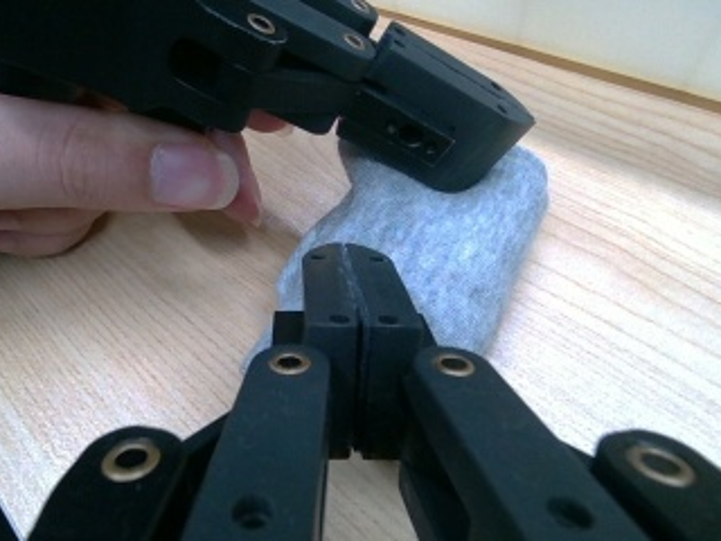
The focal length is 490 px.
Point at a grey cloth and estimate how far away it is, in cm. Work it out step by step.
Pixel: (456, 237)
Edge pixels: (330, 212), (524, 256)
Size in pixels = sqrt((524 - 330)^2 + (256 - 212)^2) = 199 px
Real size: about 4.9 cm
Distance = focal length * real size / size in pixels = 490 * 4.9 / 199 = 12.1 cm
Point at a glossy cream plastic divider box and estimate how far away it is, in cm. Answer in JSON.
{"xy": [695, 46], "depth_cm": 14.6}
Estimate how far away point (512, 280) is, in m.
0.119
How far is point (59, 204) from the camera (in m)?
0.107
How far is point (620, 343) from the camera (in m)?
0.114
